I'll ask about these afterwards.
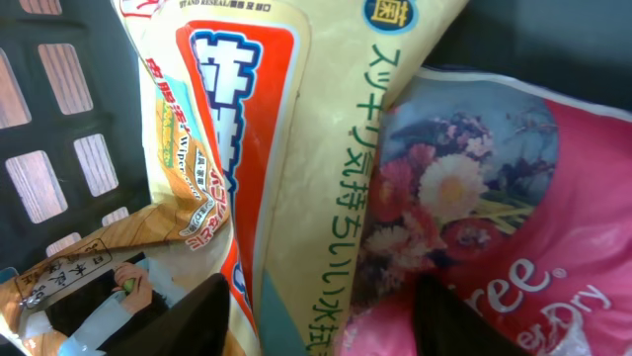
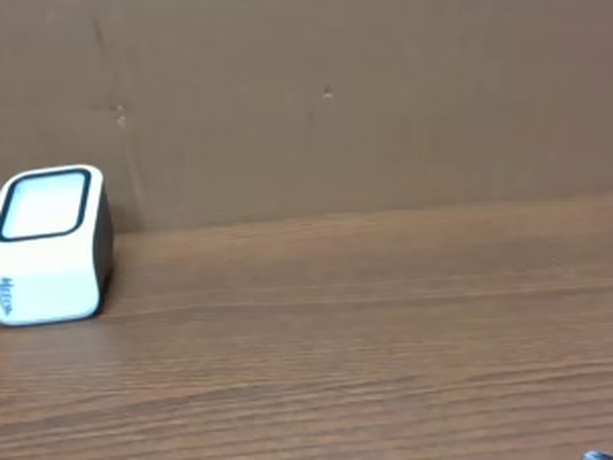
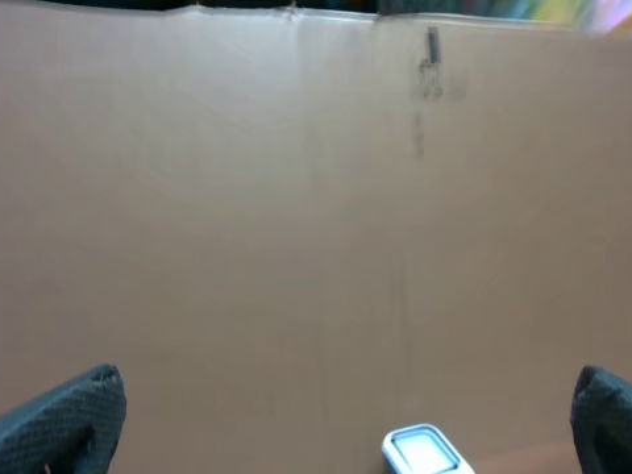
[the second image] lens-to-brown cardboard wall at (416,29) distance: 22.5 inches
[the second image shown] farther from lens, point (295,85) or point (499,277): Point (295,85)
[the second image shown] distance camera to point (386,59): 22.9 inches
